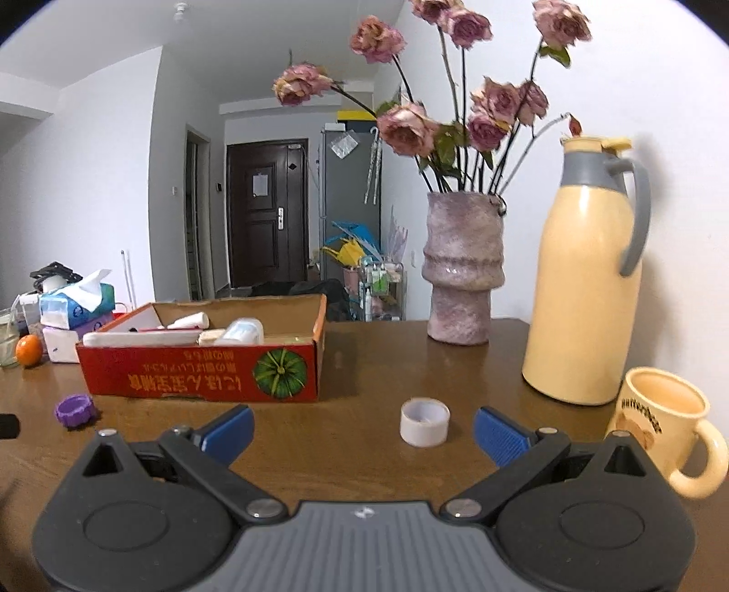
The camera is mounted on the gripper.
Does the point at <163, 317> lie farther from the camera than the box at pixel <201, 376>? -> Yes.
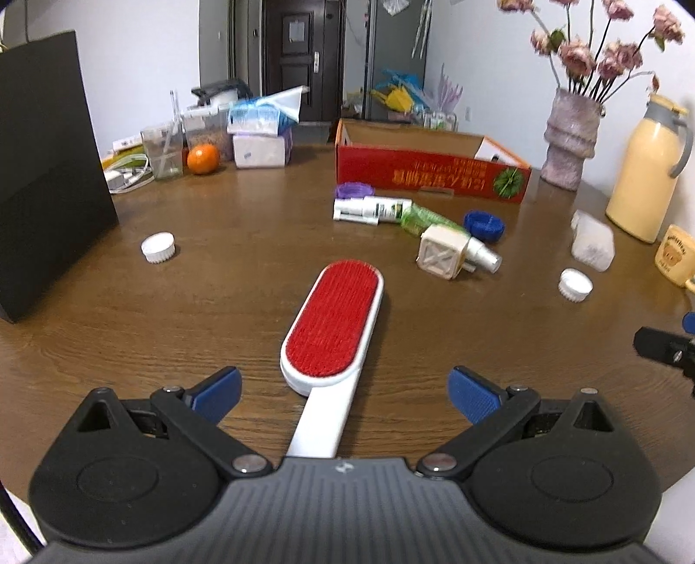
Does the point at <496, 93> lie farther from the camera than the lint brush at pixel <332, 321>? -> Yes.
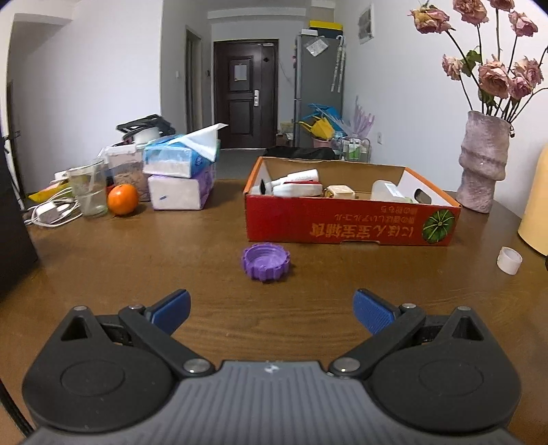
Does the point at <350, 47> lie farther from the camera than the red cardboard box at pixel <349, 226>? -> Yes.
